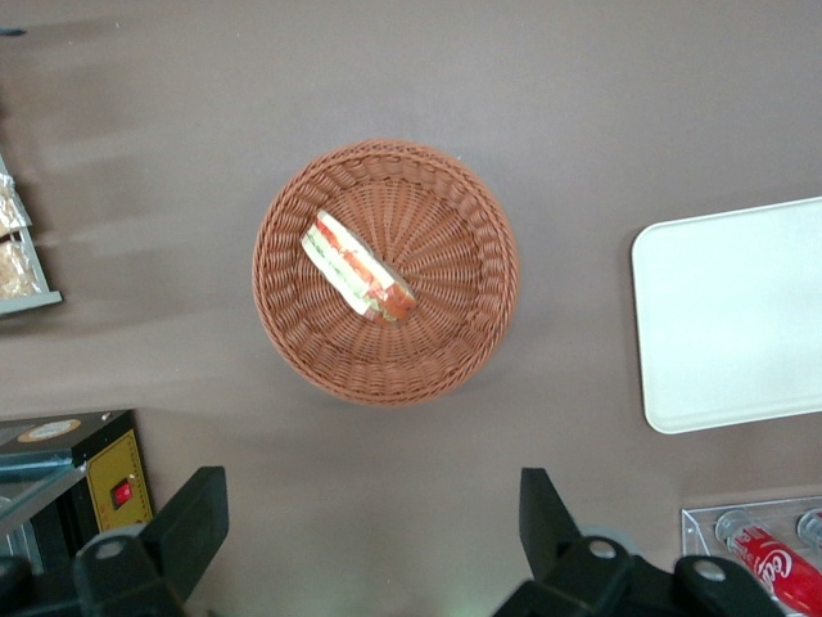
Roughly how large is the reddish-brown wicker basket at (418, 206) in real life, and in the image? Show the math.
True size ≈ 29.2 cm
Opposite edges: (385, 140), (385, 405)
Size in pixels = 405 - 140 = 265 px
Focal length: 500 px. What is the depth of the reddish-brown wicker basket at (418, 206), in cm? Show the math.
Distance from the camera = focal length · true size / size in pixels = 500 · 29.2 / 265 = 55.1 cm
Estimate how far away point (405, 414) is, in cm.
63.5
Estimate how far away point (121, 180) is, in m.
0.58
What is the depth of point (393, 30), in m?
0.55
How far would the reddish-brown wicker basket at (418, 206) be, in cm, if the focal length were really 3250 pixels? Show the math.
Distance from the camera = focal length · true size / size in pixels = 3250 · 29.2 / 265 = 358.1 cm
